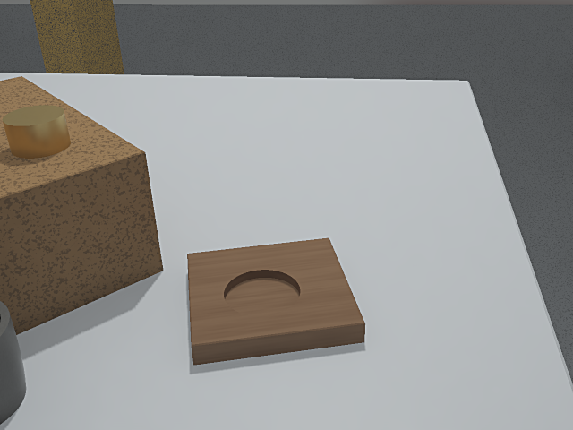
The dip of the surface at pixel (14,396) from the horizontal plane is 83°.
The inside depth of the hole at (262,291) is 5mm.
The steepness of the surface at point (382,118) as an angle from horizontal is 0°.
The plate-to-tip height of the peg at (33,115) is 16mm.
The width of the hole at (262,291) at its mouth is 35mm.
